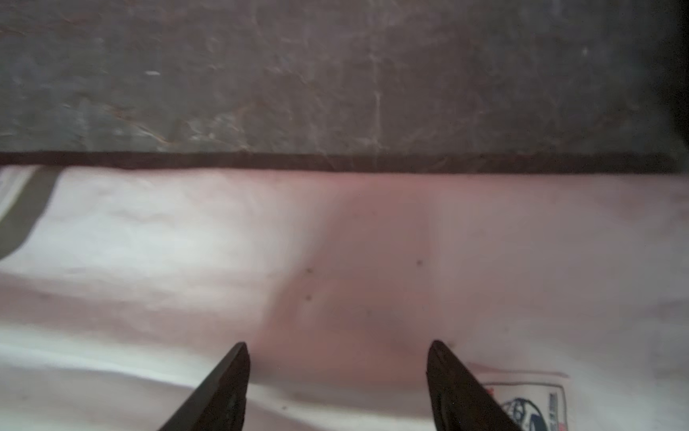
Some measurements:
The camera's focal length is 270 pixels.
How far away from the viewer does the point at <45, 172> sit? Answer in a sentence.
Its depth is about 11.7 cm.

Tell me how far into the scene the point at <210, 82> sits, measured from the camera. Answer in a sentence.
That's 12.0 cm.

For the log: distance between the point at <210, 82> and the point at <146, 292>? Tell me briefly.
About 9.0 cm apart.

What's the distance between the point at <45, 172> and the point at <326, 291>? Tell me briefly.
About 13.8 cm.

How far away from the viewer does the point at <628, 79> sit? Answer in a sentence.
I'd say 11.7 cm.

